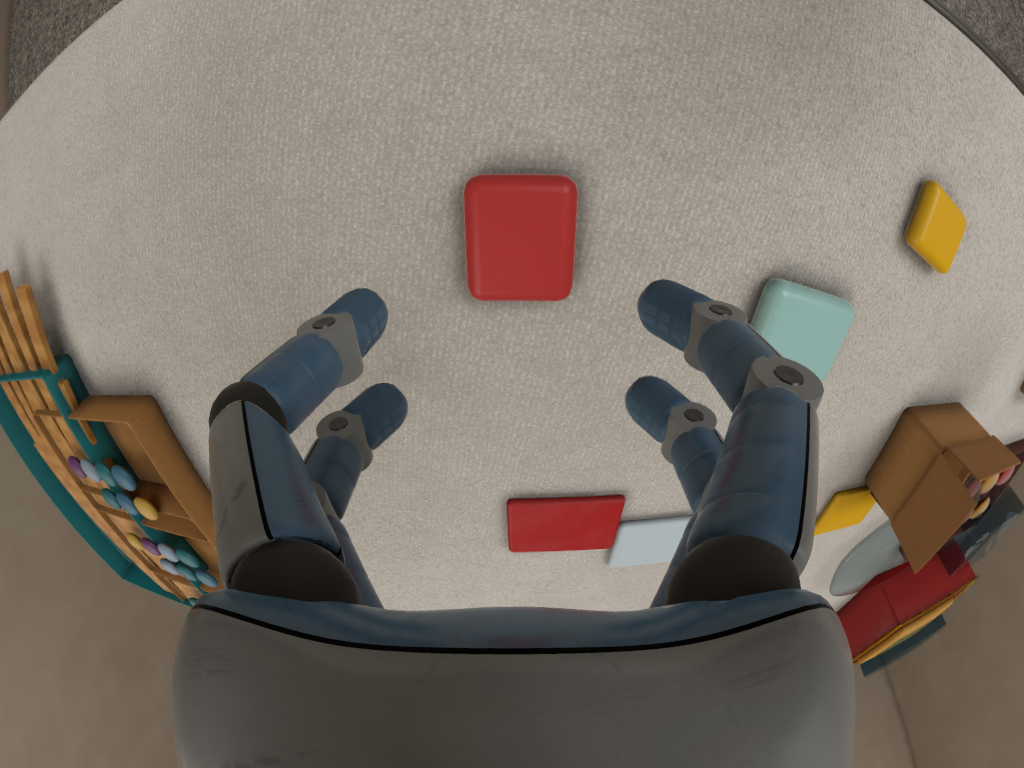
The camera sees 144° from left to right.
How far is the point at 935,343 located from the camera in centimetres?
30.7

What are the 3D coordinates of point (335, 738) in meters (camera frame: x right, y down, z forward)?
(-0.014, 0.028, 0.021)

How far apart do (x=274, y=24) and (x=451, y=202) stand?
201mm

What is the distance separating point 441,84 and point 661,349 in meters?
0.26

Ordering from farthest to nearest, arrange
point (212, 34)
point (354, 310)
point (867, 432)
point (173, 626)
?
point (173, 626), point (867, 432), point (212, 34), point (354, 310)

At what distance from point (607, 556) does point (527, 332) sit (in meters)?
0.34

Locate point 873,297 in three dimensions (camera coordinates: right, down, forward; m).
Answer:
(0.356, -0.085, 0.284)

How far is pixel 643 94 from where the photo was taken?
213mm

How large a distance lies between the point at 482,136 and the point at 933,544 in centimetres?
63.5

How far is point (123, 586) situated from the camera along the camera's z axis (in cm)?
132.2

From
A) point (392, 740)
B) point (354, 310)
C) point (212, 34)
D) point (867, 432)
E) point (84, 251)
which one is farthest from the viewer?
point (867, 432)

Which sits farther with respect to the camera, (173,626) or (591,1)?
(173,626)

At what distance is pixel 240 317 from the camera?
30.5 centimetres

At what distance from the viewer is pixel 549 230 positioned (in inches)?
9.78

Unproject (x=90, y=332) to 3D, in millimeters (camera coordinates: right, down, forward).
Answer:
(-516, -63, 305)

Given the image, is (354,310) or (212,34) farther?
(212,34)

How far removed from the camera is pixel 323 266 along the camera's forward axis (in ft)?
0.93

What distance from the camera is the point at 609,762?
20 mm

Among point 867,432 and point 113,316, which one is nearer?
point 113,316

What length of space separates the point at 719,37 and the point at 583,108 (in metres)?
0.12

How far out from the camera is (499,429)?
0.37 meters

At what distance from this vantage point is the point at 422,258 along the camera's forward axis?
0.927ft

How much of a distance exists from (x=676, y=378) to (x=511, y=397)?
5.78 inches
